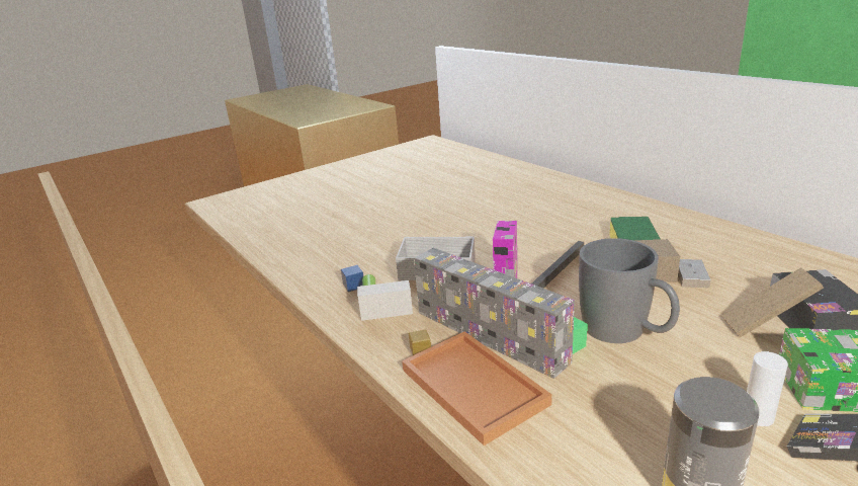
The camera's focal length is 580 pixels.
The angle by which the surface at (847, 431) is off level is 31 degrees.
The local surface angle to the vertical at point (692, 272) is 90 degrees.
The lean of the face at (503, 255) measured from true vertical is 0 degrees.
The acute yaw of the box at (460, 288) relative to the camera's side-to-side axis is 45 degrees.
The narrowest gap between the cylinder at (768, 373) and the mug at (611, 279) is 4.3 inches.
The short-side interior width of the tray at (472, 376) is 3.5 inches.
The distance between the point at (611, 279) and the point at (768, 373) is 7.7 inches.
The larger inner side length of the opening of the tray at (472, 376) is 6.0 inches.
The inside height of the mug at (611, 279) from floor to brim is 4.3 inches.
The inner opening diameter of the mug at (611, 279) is 3.5 inches.
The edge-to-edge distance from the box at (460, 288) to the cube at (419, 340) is 1.8 inches.
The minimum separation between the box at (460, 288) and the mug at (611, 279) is 2.2 inches.
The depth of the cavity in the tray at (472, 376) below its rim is 0.4 inches.
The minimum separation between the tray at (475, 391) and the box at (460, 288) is 0.3 inches.
